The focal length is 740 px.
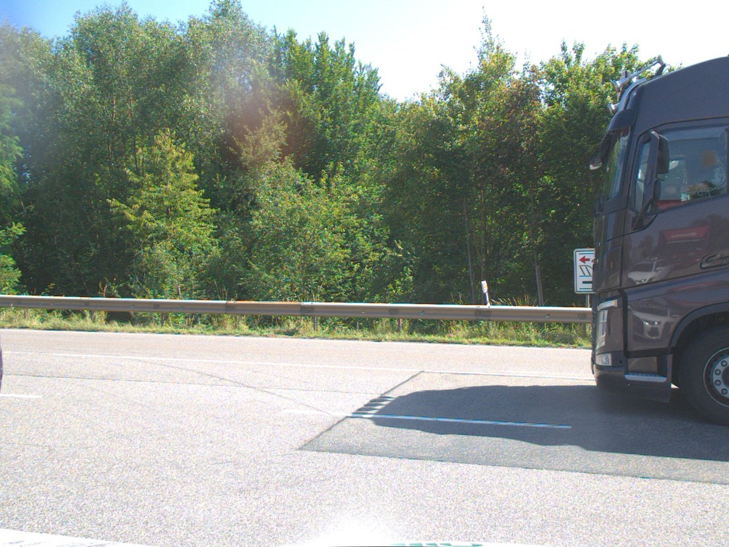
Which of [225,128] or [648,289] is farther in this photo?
[225,128]

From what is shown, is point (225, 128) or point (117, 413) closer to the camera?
point (117, 413)

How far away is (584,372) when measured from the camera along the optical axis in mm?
11004

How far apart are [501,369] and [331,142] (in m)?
24.0

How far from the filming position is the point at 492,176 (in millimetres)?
19802

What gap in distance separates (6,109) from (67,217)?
5508mm

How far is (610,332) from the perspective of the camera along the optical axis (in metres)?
7.88

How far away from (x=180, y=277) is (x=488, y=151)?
1007 cm

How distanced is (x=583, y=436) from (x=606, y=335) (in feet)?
5.22

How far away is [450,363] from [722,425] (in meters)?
5.19

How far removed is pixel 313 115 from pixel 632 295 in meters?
26.8

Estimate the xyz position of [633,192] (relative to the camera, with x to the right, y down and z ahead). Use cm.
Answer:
(282, -81, 765)

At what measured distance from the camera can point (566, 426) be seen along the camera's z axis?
7.22 metres

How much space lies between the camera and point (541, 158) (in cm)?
1992

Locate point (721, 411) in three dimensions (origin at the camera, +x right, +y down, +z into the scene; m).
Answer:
(3.63, 1.33, 7.37)

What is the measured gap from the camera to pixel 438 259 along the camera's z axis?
830 inches

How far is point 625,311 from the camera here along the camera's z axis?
765cm

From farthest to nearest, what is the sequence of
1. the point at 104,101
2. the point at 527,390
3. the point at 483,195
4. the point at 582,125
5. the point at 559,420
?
the point at 104,101, the point at 483,195, the point at 582,125, the point at 527,390, the point at 559,420

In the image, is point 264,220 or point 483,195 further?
point 264,220

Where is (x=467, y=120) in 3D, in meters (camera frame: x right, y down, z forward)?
(2.93, -4.13, 20.78)

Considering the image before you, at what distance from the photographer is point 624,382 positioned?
303 inches

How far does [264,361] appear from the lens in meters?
12.1

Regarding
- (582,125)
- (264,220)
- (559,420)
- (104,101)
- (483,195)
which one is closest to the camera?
(559,420)
